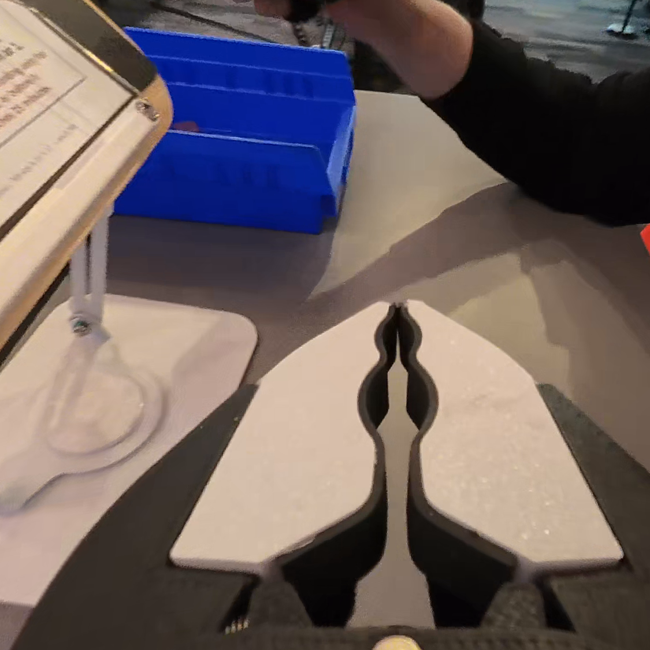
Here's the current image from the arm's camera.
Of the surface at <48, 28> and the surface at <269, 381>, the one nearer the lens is the surface at <269, 381>.
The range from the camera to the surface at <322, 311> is 41.7 centimetres.
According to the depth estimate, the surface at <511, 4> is 379.9 centimetres from the camera.
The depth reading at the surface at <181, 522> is 7.1 centimetres.
